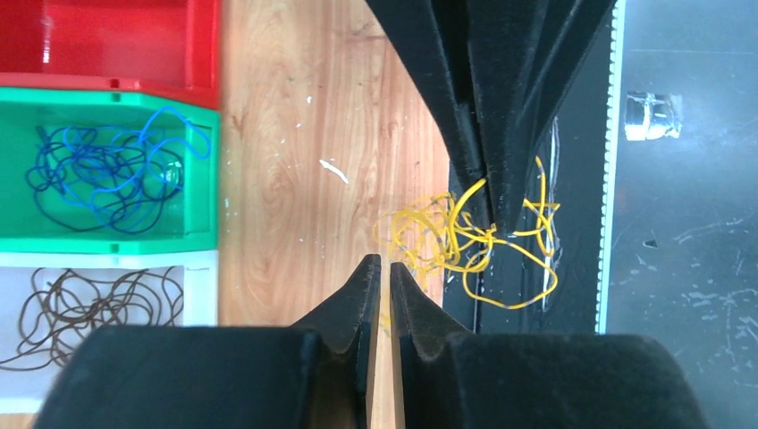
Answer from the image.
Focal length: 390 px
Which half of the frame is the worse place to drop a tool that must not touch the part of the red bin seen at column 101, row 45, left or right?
Left.
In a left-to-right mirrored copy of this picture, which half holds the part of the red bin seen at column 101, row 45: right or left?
Right.
